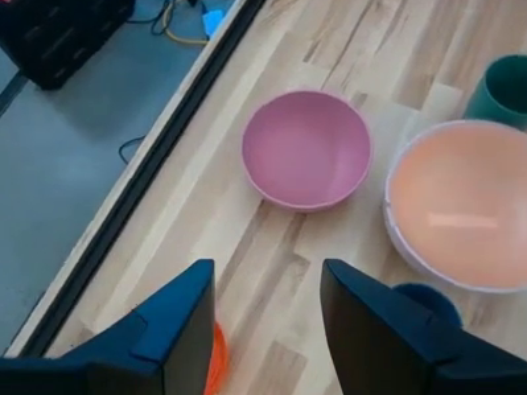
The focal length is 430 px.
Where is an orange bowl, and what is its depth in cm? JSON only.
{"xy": [481, 202], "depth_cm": 49.5}
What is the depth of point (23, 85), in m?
1.679
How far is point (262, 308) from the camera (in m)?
0.498
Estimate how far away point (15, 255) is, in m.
1.445
